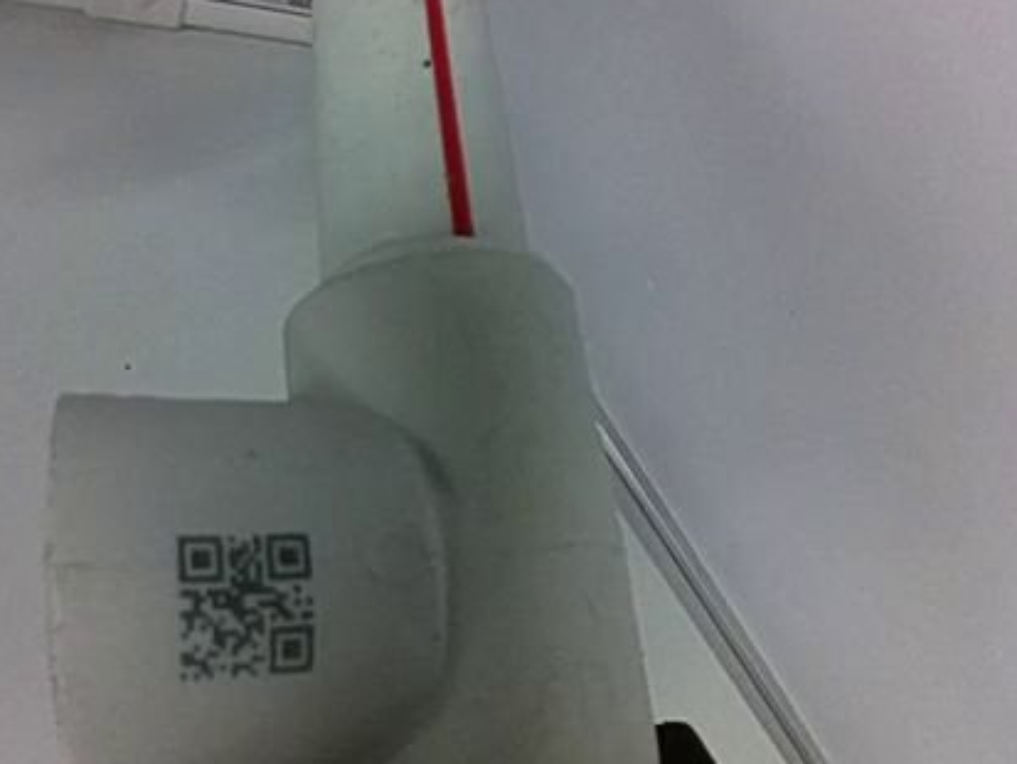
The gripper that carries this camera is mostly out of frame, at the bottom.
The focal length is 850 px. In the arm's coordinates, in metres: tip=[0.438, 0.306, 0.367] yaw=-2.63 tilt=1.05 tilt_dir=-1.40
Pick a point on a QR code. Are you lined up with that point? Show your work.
QR code: at (247, 602)
Where the gripper would land, going straight down: (157, 732)
Offset right in the picture: about -0.042 m (measured parallel to the ground, though from here the point appears right of the landing spot)
Offset up in the picture: about 0.011 m
Picture right, in the arm's axes = (cos(yaw), sin(yaw)) = (cos(-2.63), sin(-2.63)) = (-0.872, -0.490)
Picture up, in the arm's axes = (-sin(yaw), cos(yaw)) = (0.490, -0.872)
Move = offset right * picture right + offset up * picture up = -0.042 * (-0.872, -0.490) + 0.011 * (0.490, -0.872) = (0.042, 0.011) m
New position = tip + move = (0.438, 0.306) + (0.042, 0.011) = (0.480, 0.317) m
Length of the move = sqrt(0.042^2 + 0.011^2) = 0.043 m
Lined up (within 0.02 m)? 0.043 >= 0.02, so no
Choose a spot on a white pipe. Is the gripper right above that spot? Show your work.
White pipe: at (390, 181)
Where the gripper would land, going straight down: (157, 732)
Offset right in the picture: about -0.032 m (measured parallel to the ground, though from here the point appears right of the landing spot)
Offset up in the picture: about 0.058 m
Picture right, in the arm's axes = (cos(yaw), sin(yaw)) = (cos(-2.63), sin(-2.63)) = (-0.872, -0.490)
Picture up, in the arm's axes = (-sin(yaw), cos(yaw)) = (0.490, -0.872)
Move = offset right * picture right + offset up * picture up = -0.032 * (-0.872, -0.490) + 0.058 * (0.490, -0.872) = (0.056, -0.035) m
New position = tip + move = (0.438, 0.306) + (0.056, -0.035) = (0.494, 0.271) m
Length of the move = sqrt(0.056^2 + (-0.035)^2) = 0.066 m
Lined up (within 0.02 m)? 0.066 >= 0.02, so no
